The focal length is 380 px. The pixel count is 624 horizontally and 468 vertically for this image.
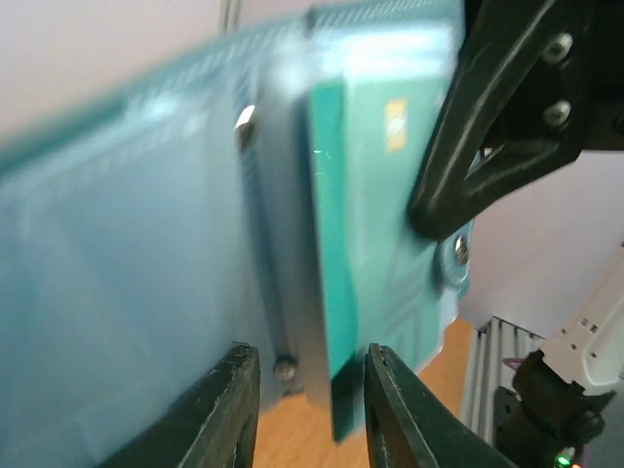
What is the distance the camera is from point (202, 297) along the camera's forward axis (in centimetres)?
7.8

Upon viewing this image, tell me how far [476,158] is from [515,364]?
25.11 inches

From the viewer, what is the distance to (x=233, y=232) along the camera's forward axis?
0.255 ft

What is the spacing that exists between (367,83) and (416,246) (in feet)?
0.149

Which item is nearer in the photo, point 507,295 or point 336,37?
point 336,37

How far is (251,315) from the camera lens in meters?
0.089

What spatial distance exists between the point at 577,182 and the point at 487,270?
0.709 ft

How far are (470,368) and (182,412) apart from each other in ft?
2.135

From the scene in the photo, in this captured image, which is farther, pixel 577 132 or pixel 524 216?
pixel 524 216

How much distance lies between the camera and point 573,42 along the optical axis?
0.348 ft

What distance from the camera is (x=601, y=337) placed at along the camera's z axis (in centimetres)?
37.2

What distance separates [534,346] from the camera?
27.80 inches

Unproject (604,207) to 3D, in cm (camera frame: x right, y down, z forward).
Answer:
(49.0, -4.0, 62.6)

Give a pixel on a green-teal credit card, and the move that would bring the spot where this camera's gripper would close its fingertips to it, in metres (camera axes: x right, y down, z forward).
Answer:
(336, 253), offset (0.005, -0.029, -0.016)

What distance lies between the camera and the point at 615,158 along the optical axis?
0.599 metres

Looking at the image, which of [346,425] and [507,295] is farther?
[507,295]

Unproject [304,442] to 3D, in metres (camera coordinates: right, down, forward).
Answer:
(-0.005, 0.239, 0.429)

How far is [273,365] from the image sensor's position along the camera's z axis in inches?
3.90
